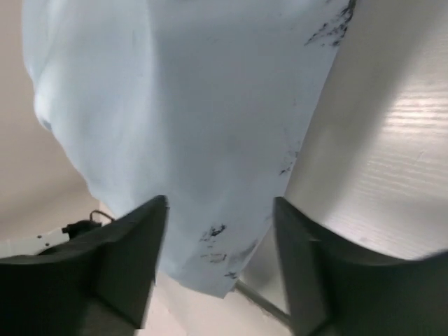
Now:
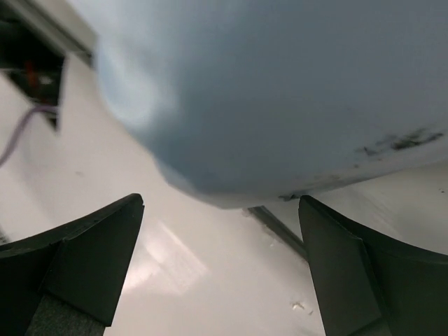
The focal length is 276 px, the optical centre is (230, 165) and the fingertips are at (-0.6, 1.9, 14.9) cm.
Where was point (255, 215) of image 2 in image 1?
[257, 303]
